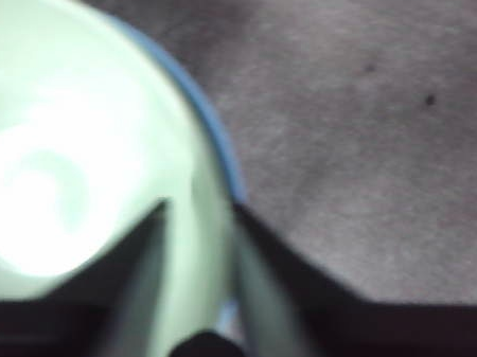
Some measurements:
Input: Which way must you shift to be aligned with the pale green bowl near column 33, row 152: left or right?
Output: Left.
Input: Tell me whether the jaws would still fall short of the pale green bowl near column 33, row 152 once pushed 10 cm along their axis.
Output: No.
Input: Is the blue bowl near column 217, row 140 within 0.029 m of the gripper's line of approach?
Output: Yes.
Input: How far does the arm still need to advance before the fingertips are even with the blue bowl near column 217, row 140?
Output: 0.8 cm.
